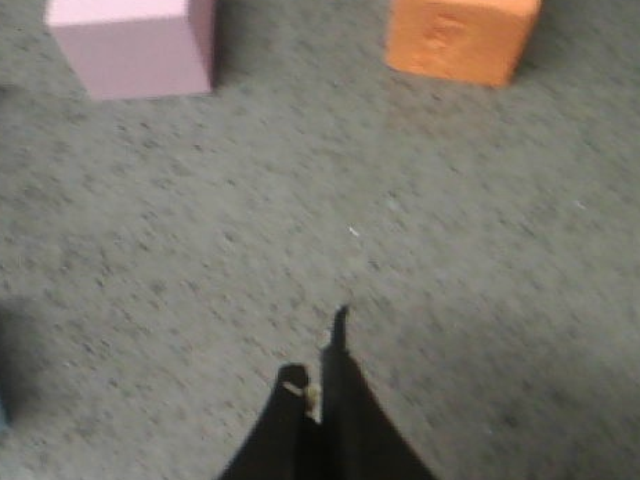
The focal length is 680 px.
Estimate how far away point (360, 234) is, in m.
0.314
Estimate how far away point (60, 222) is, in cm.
32.6
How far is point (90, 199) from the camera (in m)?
0.329
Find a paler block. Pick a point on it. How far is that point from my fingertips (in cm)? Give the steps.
Where the fingertips would meet: pixel (325, 415), depth ≈ 11.7 cm
Paler block: pixel (129, 17), depth ≈ 29.2 cm
Ahead = object depth - fingertip depth = 29.2 - 11.7 = 17.5 cm
Right of the fingertips ≈ -7.9 cm
Down from the fingertips ≈ -12.2 cm
Distance = √(ahead² + right² + down²) = √(17.5² + (-7.9)² + (-12.2)²) = 22.7 cm
